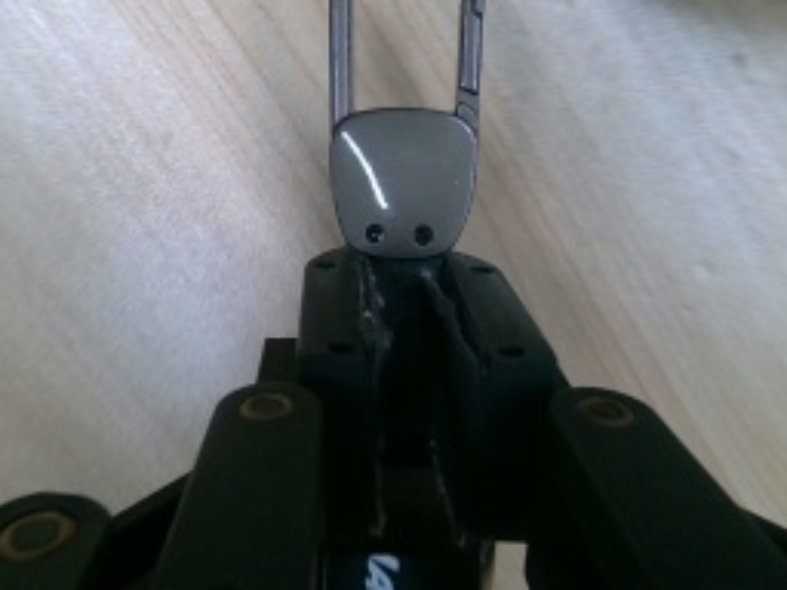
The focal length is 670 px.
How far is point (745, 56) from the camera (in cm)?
11.7
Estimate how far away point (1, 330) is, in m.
0.130
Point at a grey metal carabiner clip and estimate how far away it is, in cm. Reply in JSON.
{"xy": [404, 152], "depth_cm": 7.6}
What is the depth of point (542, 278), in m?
0.127
